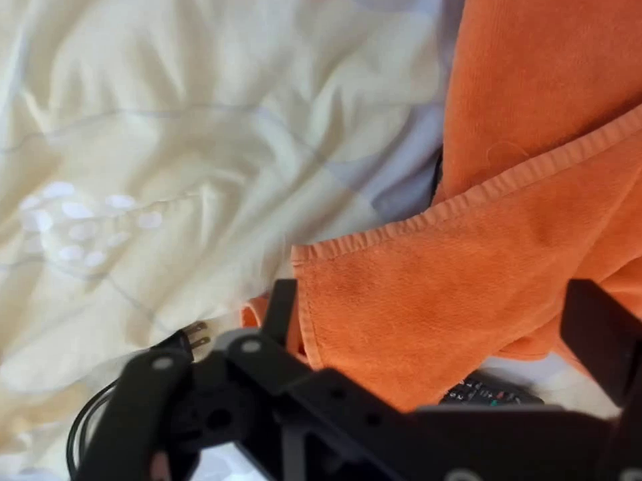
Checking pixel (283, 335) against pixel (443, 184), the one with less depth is pixel (283, 335).
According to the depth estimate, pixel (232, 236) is 312 millimetres from the camera.
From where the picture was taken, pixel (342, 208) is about 327 millimetres away.
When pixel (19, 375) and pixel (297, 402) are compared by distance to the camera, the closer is pixel (297, 402).
